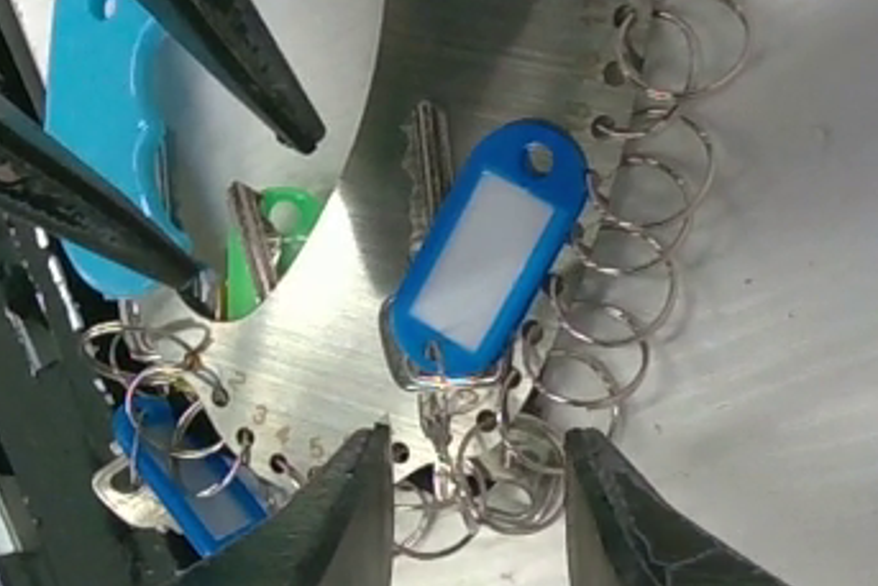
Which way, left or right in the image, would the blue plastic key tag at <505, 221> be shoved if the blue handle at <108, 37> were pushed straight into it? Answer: Right.
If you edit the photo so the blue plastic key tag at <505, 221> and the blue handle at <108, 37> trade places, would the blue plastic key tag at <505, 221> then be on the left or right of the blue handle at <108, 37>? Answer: Left.
